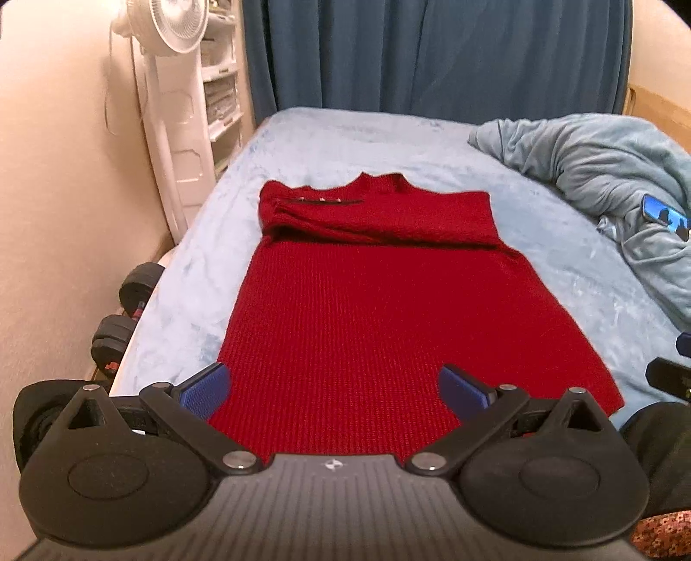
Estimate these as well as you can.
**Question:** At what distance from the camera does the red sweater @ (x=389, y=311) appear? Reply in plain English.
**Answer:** The red sweater @ (x=389, y=311) sits 0.421 metres from the camera.

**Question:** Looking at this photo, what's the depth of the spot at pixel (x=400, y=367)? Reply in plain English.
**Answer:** The z-distance from the camera to the spot at pixel (x=400, y=367) is 0.352 metres.

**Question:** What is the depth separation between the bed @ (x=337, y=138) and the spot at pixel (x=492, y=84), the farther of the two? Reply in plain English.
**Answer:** Depth-wise, the spot at pixel (x=492, y=84) exceeds the bed @ (x=337, y=138) by 0.175 metres.

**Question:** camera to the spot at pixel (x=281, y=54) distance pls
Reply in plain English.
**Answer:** In this image, the depth of the spot at pixel (x=281, y=54) is roughly 1.161 metres.

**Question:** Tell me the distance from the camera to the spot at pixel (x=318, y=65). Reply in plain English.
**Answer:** The spot at pixel (x=318, y=65) is at a depth of 1.213 metres.

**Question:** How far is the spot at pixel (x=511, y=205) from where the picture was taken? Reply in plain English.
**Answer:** In camera coordinates, the spot at pixel (x=511, y=205) has a depth of 0.717 metres.

